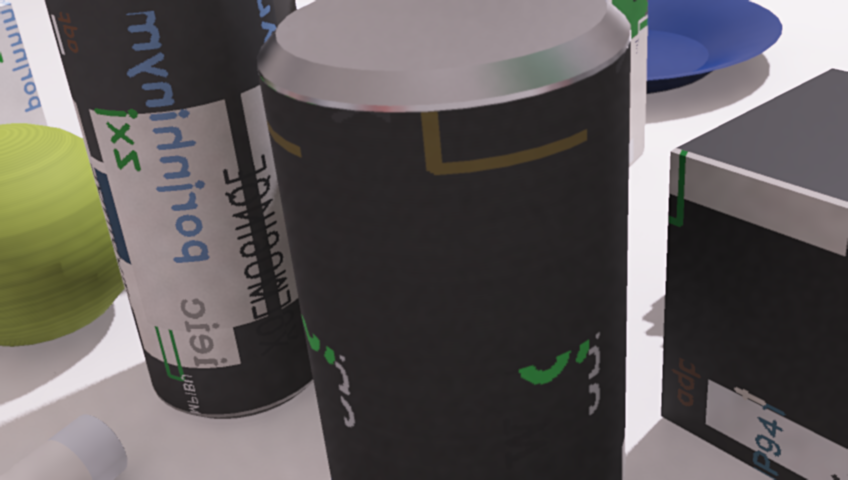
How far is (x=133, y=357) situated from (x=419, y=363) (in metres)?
0.162

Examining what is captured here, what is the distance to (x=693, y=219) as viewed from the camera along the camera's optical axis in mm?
222

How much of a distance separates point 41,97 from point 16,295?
28.1 cm

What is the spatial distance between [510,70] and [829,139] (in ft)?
0.337

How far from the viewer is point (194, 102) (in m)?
0.225

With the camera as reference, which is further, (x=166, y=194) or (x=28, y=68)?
(x=28, y=68)

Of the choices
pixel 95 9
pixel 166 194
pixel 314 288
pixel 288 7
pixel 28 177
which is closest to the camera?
pixel 314 288

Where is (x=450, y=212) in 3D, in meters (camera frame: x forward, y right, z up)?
(0.154, 0.004, 0.004)

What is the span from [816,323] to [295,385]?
0.138 meters

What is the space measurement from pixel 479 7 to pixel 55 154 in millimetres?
169

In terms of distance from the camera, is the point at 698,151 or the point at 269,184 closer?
the point at 698,151

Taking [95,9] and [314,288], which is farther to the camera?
[95,9]

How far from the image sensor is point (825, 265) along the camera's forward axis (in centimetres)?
19.9

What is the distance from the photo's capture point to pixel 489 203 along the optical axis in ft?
0.504

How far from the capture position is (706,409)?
24.2cm

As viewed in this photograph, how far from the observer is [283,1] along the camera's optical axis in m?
0.337

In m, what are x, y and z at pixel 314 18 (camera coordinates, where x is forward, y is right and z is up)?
(0.176, -0.020, 0.040)

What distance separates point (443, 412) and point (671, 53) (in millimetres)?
360

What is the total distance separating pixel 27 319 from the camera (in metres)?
0.287

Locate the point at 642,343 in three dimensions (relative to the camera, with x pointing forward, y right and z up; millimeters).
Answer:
(286, 64, -30)

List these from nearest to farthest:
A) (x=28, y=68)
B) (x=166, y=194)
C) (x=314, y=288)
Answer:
(x=314, y=288) < (x=166, y=194) < (x=28, y=68)

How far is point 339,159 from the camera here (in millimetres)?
155

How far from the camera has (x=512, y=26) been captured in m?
0.162
